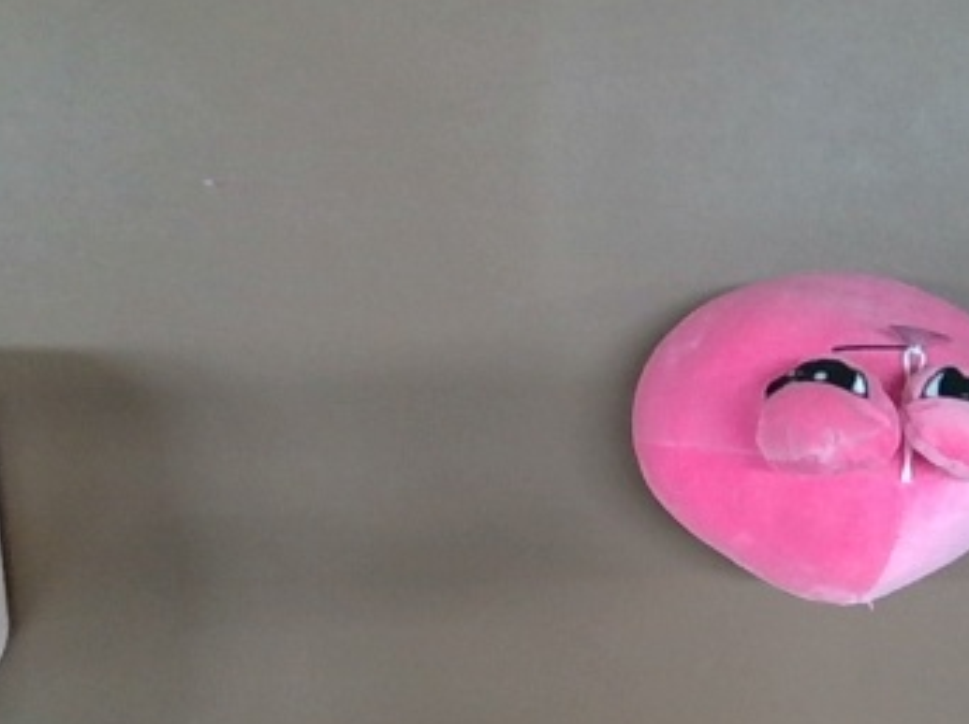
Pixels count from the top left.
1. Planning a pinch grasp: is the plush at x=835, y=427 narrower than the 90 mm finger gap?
no
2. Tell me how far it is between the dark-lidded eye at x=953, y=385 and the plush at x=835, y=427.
Approximately 62 mm.
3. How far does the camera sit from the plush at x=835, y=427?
I'd estimate 389 mm.
